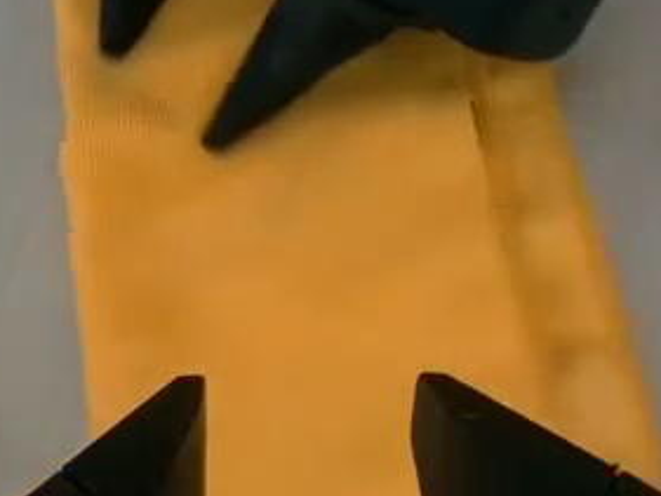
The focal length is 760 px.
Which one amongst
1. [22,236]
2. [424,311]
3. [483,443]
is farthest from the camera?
[22,236]

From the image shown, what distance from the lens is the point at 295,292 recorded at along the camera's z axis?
236mm

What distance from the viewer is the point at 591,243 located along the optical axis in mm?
223

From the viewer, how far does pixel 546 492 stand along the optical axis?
71 millimetres

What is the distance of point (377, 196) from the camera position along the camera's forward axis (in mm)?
239

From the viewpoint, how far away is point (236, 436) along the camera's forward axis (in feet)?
0.75

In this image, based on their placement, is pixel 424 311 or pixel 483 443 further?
pixel 424 311

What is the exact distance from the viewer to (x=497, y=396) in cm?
21.7

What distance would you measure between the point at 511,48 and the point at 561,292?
6.9cm

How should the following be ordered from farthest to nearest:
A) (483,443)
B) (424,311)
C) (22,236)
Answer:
(22,236) → (424,311) → (483,443)

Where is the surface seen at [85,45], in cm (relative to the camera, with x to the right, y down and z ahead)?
(-9.0, -7.4, 27.2)

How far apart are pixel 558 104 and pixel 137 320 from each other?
145 millimetres

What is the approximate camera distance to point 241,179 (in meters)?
0.25

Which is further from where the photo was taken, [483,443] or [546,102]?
[546,102]

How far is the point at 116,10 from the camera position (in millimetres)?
255

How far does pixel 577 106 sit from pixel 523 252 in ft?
0.15

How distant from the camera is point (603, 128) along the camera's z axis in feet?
0.76

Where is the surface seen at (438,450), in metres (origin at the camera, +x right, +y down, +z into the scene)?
(0.013, 0.025, 0.094)

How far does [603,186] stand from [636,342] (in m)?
0.04

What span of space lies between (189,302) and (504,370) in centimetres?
9.8

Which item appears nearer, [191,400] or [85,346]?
[191,400]

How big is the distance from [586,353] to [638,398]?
1.7 cm

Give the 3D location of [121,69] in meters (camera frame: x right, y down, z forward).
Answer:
(-0.075, -0.064, 0.267)
